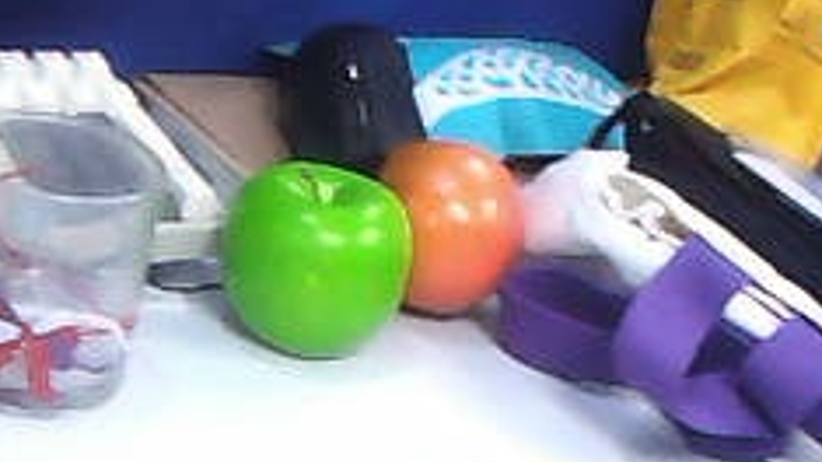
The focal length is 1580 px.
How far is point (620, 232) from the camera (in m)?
0.687
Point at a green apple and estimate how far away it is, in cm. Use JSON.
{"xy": [313, 232], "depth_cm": 63.7}
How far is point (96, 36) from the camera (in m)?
0.803
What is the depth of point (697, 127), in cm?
83.5
